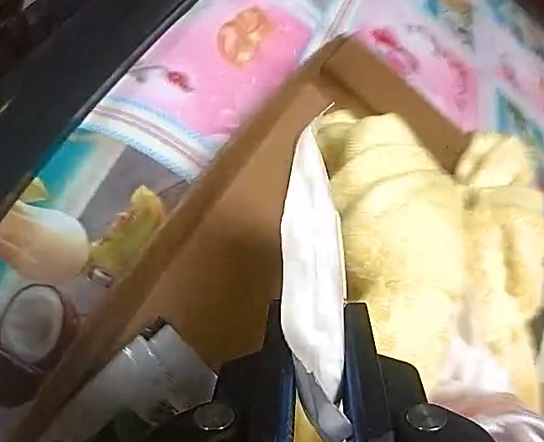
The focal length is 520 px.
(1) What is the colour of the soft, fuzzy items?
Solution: Pale yellow.
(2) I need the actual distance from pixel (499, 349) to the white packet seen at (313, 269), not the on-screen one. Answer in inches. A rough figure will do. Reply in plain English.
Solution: Measured in 3D, the distance from pixel (499, 349) to the white packet seen at (313, 269) is 5 inches.
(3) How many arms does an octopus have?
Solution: Eight.
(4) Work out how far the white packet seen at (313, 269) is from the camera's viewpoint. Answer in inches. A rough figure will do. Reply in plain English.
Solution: The white packet seen at (313, 269) is at a depth of 4 inches.
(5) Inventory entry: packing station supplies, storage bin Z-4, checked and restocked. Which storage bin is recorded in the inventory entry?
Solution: Z-4.
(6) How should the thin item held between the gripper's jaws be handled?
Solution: Gently, to avoid creasing or tearing it.
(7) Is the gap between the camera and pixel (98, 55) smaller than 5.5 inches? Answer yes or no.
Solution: no
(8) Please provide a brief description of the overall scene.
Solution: A gripper with dark jaws is positioned over an open container, holding a thin, flat item. Soft, plush-looking objects lie inside the container, which rests on a surface with a colourful printed pattern.
